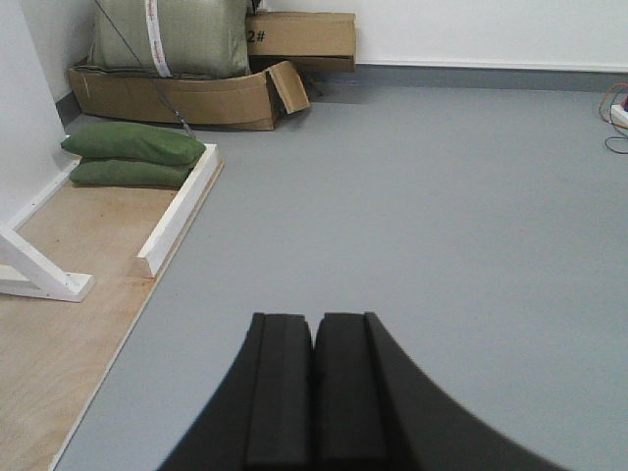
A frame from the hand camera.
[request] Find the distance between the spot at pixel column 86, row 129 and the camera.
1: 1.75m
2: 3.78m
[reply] 1
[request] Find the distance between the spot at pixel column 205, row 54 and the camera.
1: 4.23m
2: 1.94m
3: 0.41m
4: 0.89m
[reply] 2
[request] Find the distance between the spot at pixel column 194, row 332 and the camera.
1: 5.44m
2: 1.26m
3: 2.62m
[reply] 2
